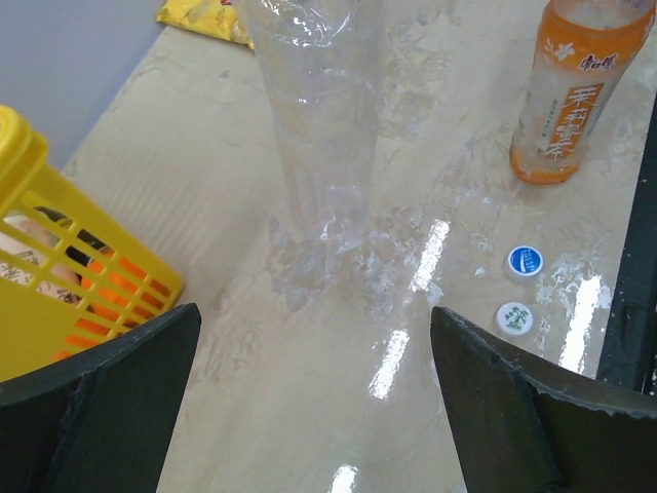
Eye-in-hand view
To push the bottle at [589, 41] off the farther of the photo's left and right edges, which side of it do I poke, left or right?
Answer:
right
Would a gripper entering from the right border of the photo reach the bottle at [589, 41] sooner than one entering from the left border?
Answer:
yes
